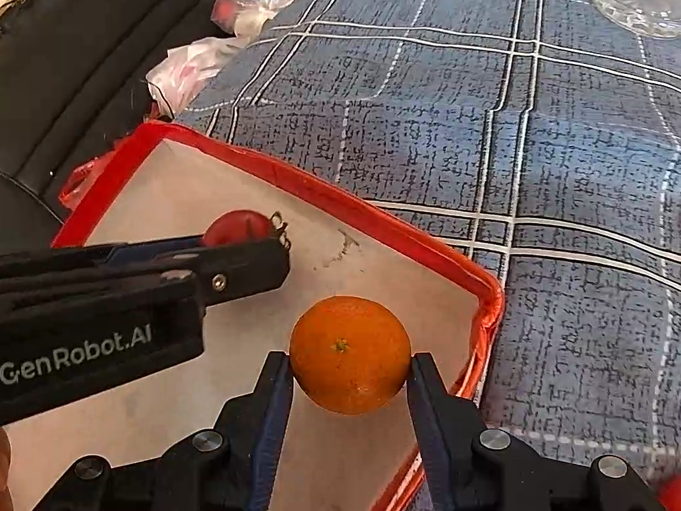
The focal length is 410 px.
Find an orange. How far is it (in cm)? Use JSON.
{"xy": [349, 348], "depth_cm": 10.4}
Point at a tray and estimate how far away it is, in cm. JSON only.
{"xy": [349, 473], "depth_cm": 13.2}
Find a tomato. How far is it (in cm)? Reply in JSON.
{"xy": [238, 226], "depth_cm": 15.3}
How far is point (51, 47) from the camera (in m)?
0.60
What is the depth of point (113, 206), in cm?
20.0
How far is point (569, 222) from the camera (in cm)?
15.2
